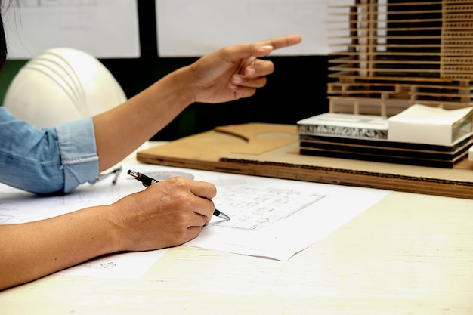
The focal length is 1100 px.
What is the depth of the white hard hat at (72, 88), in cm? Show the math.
Endpoints: (3, 106), (113, 75)
Real span ≈ 17.2 cm
Span in pixels = √((113 - 3)² + (106 - 75)²) = 114 px
Depth = focal length × real span / span in pixels = 1100 × 17.2 / 114 = 166.0 cm
